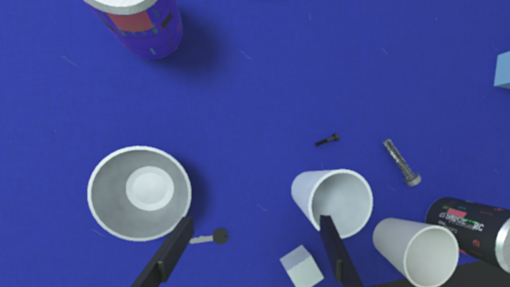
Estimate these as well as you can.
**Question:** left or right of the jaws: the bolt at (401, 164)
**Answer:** For the bolt at (401, 164), it's right.

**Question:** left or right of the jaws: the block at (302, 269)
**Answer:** For the block at (302, 269), it's right.

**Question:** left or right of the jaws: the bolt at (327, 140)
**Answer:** For the bolt at (327, 140), it's right.

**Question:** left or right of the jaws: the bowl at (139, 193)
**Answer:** For the bowl, it's left.

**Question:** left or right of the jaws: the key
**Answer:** For the key, it's left.

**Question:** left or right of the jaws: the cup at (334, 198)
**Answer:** For the cup at (334, 198), it's right.

